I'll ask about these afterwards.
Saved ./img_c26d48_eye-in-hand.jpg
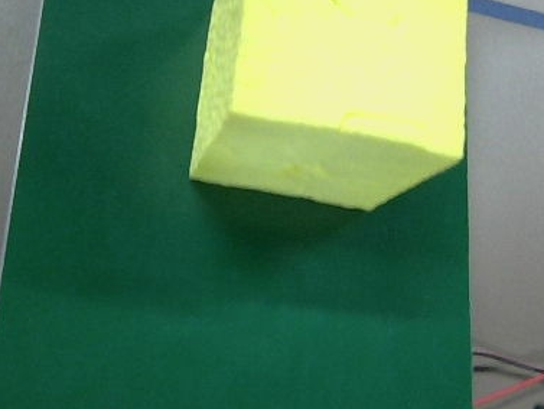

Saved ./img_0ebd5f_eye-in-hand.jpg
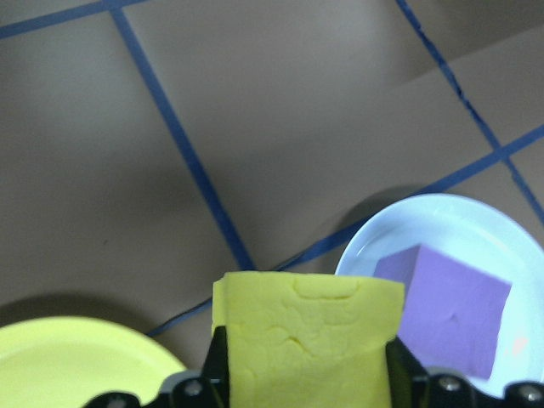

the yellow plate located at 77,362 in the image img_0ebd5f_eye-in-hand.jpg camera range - 23.5cm
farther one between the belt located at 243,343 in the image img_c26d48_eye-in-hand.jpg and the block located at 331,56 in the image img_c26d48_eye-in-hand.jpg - The belt
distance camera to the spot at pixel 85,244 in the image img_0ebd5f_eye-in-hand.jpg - 26.2cm
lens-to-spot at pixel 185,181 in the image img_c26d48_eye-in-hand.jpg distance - 21.1cm
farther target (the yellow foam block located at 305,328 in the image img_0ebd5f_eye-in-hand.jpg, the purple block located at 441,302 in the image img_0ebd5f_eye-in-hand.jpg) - The purple block
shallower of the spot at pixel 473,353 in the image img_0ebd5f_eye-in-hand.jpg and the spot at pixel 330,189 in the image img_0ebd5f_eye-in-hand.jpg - The spot at pixel 473,353 in the image img_0ebd5f_eye-in-hand.jpg
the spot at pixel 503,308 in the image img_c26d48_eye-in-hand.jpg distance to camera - 31.5cm
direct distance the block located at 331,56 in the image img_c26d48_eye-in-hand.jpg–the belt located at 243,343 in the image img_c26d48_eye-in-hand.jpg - 9.2cm
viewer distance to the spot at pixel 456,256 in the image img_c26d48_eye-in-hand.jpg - 23.1cm
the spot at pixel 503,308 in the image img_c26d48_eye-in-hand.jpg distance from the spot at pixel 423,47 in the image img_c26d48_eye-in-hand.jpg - 18.4cm
